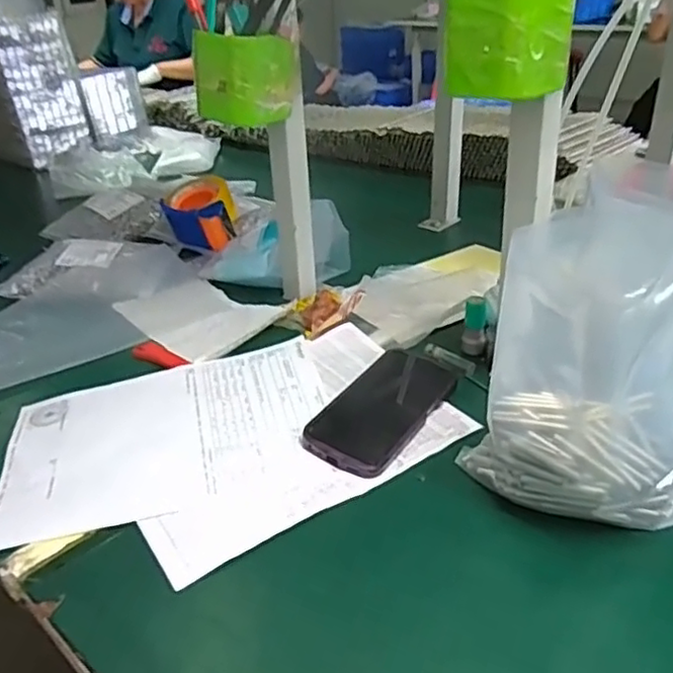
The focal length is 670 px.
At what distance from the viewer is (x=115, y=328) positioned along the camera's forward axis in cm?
81.8

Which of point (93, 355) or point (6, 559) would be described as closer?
point (6, 559)

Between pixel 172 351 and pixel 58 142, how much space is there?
1.153 m

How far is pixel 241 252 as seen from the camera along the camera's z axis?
863 millimetres

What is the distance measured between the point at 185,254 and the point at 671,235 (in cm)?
71.4

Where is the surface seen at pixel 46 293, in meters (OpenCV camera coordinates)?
(-0.389, -0.057, 0.897)

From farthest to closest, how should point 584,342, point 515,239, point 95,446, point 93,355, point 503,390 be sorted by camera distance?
1. point 93,355
2. point 95,446
3. point 503,390
4. point 515,239
5. point 584,342

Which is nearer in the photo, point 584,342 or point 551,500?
point 584,342

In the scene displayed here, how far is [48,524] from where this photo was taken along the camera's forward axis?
1.726 ft

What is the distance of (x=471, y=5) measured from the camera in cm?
45.6

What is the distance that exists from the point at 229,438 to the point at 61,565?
17.1 centimetres

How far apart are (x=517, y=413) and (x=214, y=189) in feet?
2.280

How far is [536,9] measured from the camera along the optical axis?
1.439 ft

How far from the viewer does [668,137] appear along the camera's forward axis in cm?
77.9

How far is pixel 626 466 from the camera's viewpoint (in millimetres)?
455

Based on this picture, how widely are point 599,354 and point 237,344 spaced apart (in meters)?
0.439

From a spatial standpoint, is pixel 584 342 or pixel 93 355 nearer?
pixel 584 342

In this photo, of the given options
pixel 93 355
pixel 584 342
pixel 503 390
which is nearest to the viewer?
pixel 584 342

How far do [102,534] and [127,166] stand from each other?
47.51 inches

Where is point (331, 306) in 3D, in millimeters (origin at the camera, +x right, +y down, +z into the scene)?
(-6, -35, 771)

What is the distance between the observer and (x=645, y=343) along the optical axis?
1.314ft

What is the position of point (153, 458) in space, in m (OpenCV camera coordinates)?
(-0.160, 0.107, 0.583)

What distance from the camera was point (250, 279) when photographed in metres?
0.858
